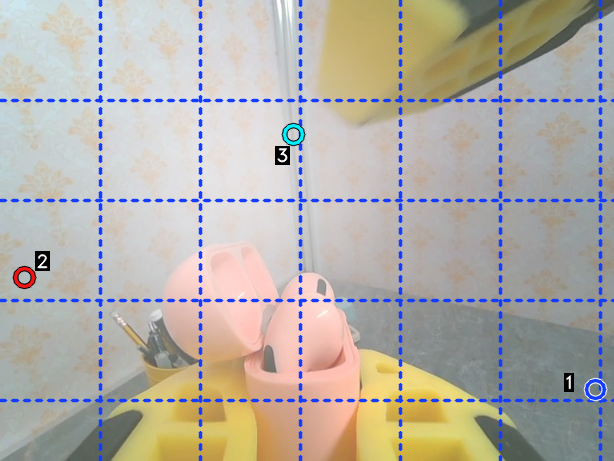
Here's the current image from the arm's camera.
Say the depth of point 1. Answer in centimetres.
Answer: About 43.9 cm
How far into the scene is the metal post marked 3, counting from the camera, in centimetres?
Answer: About 80.8 cm
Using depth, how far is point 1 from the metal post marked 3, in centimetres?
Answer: About 64.9 cm
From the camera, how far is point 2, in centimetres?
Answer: About 45.5 cm
